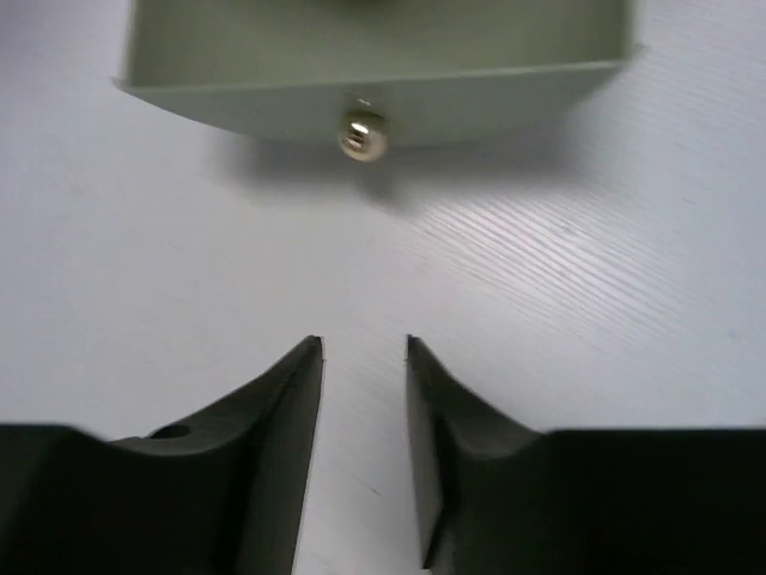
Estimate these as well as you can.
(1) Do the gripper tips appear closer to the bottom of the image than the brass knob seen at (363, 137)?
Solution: yes
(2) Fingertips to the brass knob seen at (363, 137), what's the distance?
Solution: roughly 109 mm
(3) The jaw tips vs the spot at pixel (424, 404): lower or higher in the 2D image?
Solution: higher
